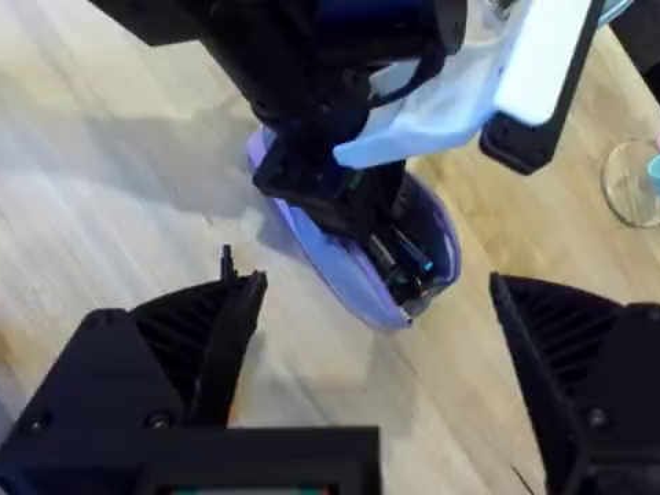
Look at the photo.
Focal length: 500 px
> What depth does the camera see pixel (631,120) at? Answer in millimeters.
Somewhere near 572 millimeters.
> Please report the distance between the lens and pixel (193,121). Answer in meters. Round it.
0.46 meters or so.
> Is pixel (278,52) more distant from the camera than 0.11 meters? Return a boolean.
True
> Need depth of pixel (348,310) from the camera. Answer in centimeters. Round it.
47 centimeters from the camera.
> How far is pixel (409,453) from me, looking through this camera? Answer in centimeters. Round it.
Estimated at 46 centimeters.
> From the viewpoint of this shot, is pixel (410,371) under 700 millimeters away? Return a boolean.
True
